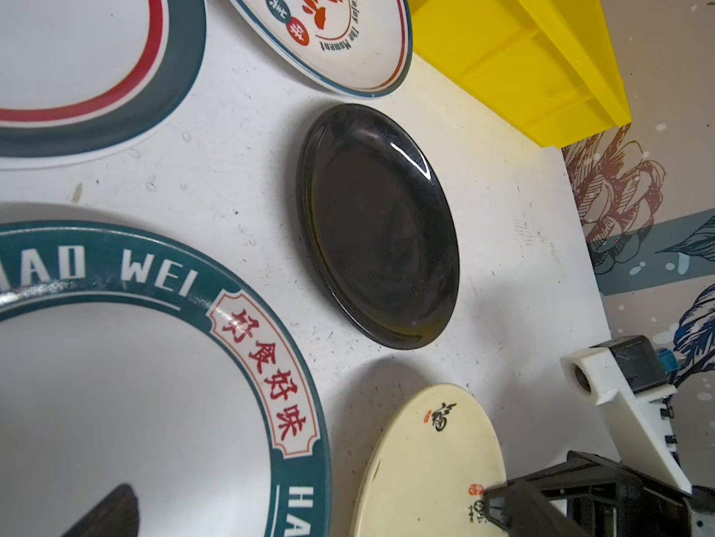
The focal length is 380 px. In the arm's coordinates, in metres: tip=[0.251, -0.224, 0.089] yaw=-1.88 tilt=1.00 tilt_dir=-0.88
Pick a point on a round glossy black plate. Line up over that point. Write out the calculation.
Round glossy black plate: at (376, 220)
Spot straight below the gripper: (192, 474)
Offset right in the image ≈ 0.110 m
Offset up in the image ≈ 0.137 m
Image right, in the arm's axes = (cos(yaw), sin(yaw)) = (cos(-1.88), sin(-1.88)) = (-0.304, -0.953)
Image up, in the arm's axes = (-sin(yaw), cos(yaw)) = (0.953, -0.304)
Move = offset right × image right + offset up × image up = 0.110 × (-0.304, -0.953) + 0.137 × (0.953, -0.304) = (0.097, -0.146) m
New position = tip + move = (0.251, -0.224) + (0.097, -0.146) = (0.348, -0.370) m
Length of the move = √(0.097² + (-0.146)²) = 0.175 m
Lined up before the move (within 0.02 m)? 0.175 ≥ 0.02, so no
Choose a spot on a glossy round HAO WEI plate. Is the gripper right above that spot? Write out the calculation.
Glossy round HAO WEI plate: at (37, 379)
Spot straight below the gripper: (192, 474)
Offset right in the image ≈ -0.056 m
Offset up in the image ≈ 0.030 m
Image right, in the arm's axes = (cos(yaw), sin(yaw)) = (cos(-1.88), sin(-1.88)) = (-0.304, -0.953)
Image up, in the arm's axes = (-sin(yaw), cos(yaw)) = (0.953, -0.304)
Move = offset right × image right + offset up × image up = -0.056 × (-0.304, -0.953) + 0.030 × (0.953, -0.304) = (0.046, 0.044) m
New position = tip + move = (0.251, -0.224) + (0.046, 0.044) = (0.297, -0.180) m
Length of the move = √(0.046² + 0.044²) = 0.064 m
Lined up (within 0.02 m)? 0.064 ≥ 0.02, so no
